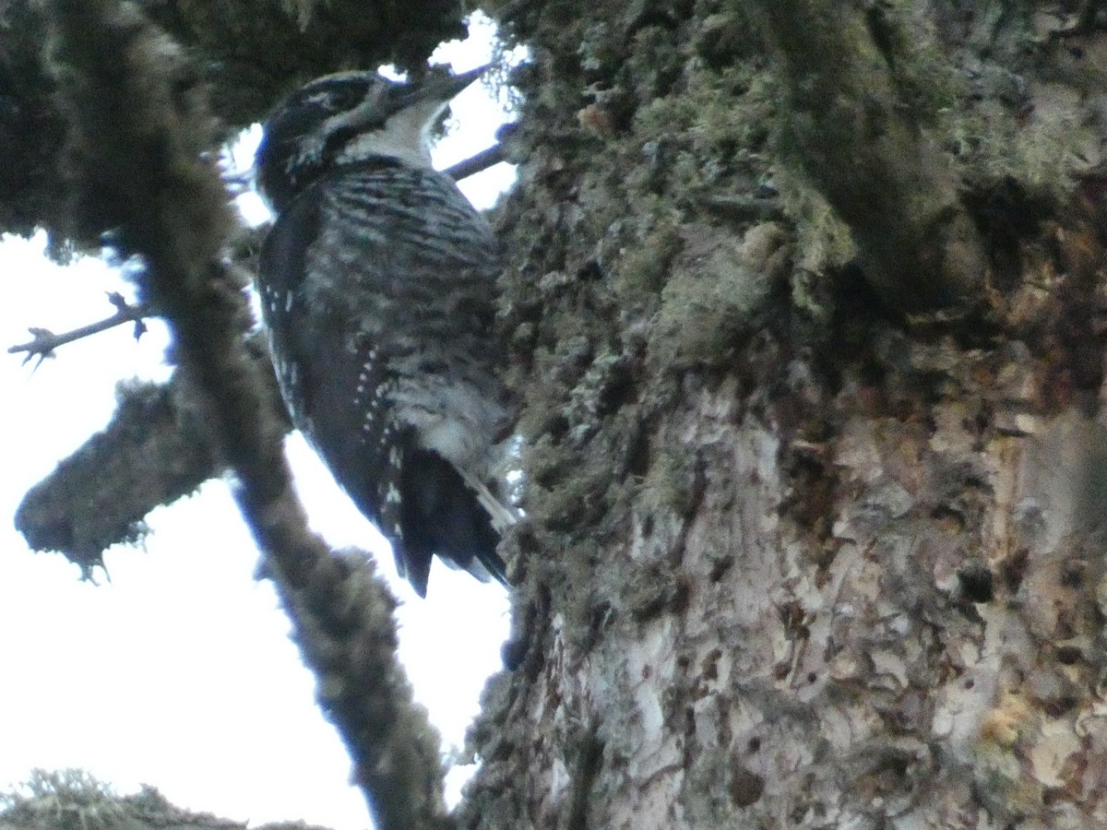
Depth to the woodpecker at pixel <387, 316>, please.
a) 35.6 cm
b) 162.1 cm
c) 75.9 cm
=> c
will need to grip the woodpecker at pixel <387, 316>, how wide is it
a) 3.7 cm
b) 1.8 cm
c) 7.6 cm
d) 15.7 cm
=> c
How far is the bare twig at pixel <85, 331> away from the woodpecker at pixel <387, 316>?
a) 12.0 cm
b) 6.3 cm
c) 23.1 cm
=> a
